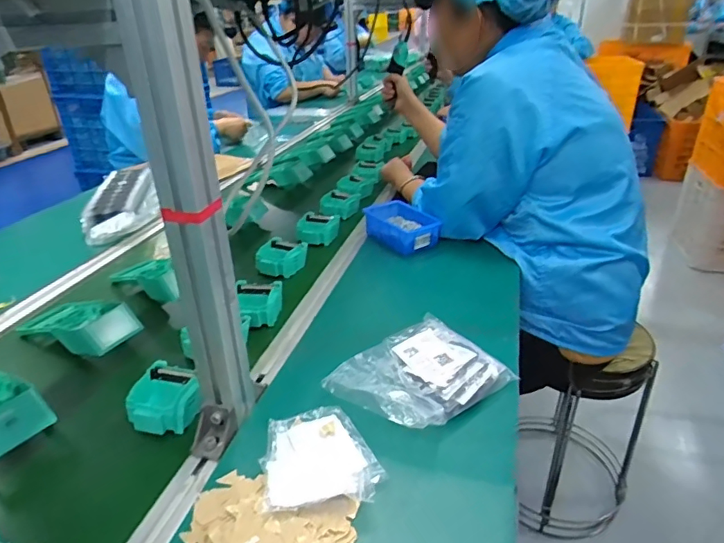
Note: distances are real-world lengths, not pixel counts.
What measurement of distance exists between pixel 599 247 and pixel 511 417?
42.4 cm

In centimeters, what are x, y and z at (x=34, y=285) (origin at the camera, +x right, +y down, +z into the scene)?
(-57.6, 2.5, 88.8)

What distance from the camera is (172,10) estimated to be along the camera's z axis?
0.38 m

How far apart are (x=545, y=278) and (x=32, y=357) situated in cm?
82.4

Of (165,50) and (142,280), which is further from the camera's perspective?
(142,280)

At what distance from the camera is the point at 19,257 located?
0.95 metres

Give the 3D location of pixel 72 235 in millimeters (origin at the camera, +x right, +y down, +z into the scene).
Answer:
(-582, -72, 1015)

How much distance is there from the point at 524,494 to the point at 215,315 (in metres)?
1.06

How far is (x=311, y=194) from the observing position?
1317 millimetres

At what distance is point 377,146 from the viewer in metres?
1.49

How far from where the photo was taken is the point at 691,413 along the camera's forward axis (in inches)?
56.45

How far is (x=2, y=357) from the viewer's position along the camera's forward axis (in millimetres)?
707

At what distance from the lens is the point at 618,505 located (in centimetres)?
129.9

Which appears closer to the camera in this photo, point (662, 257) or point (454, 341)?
point (454, 341)

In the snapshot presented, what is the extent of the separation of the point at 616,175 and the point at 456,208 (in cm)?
27.7

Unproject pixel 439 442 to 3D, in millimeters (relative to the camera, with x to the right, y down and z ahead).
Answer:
(86, 190, 561)

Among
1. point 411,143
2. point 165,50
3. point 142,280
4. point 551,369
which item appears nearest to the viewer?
point 165,50

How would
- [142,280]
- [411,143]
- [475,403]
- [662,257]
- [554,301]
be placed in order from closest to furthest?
[475,403] < [142,280] < [554,301] < [411,143] < [662,257]

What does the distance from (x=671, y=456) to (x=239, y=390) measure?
4.175 feet

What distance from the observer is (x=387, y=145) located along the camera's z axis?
1.54 meters

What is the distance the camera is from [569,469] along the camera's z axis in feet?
4.39

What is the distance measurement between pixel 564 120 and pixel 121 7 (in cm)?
69.2

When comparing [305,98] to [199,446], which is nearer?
[199,446]
